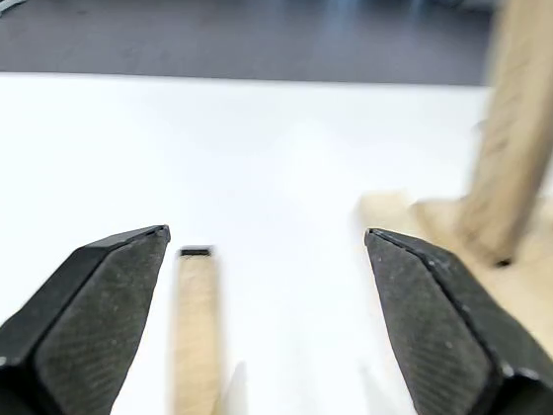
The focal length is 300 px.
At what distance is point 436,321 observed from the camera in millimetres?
60

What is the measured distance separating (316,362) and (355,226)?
114 millimetres

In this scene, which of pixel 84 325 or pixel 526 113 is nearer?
pixel 84 325

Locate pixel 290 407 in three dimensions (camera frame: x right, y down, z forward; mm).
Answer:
(7, 99, 143)

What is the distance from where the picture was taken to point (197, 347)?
151 millimetres

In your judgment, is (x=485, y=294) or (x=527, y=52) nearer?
(x=485, y=294)

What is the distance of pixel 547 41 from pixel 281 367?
0.629ft

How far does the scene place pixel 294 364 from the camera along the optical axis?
15.8 centimetres

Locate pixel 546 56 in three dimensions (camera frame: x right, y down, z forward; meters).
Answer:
(0.114, -0.063, 0.128)

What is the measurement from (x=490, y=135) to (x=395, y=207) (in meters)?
0.081

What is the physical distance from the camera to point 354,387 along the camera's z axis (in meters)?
0.151

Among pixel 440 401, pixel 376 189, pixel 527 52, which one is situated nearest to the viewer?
pixel 440 401

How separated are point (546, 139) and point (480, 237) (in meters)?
0.072

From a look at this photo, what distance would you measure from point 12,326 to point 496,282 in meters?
0.229

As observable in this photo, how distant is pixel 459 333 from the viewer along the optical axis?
5.3 cm

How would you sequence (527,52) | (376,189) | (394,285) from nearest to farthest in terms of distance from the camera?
(394,285), (527,52), (376,189)

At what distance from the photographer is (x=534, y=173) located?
6.06 inches

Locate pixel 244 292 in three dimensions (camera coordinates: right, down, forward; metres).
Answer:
(-0.021, 0.055, 0.188)

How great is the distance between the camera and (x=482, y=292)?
0.058m

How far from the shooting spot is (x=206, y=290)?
0.574ft

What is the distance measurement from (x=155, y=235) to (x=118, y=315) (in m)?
0.028

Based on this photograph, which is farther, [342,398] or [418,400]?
[342,398]

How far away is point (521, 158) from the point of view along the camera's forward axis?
15.1 centimetres
